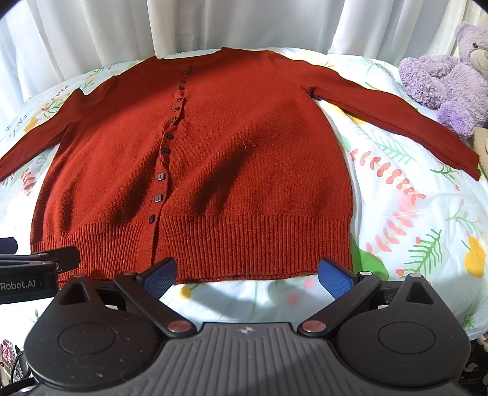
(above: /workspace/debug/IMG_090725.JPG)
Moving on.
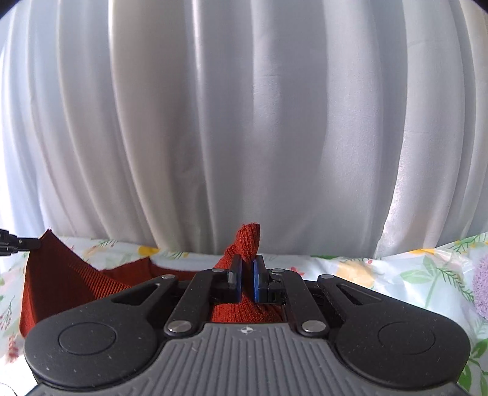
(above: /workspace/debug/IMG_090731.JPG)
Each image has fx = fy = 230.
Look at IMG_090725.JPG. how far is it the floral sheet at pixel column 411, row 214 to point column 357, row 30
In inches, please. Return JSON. {"answer_in": 20.0}
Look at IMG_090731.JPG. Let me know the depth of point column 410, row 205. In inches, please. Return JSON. {"answer_in": 13.2}
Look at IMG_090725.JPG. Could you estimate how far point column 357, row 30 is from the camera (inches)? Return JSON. {"answer_in": 16.0}
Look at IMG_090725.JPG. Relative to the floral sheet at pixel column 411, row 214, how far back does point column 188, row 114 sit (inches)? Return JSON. {"answer_in": 3.1}
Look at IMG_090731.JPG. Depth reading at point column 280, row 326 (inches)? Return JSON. {"answer_in": 2.2}
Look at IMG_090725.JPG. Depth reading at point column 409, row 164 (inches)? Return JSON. {"answer_in": 10.3}
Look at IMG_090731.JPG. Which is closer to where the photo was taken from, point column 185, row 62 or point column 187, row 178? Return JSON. {"answer": "point column 185, row 62"}
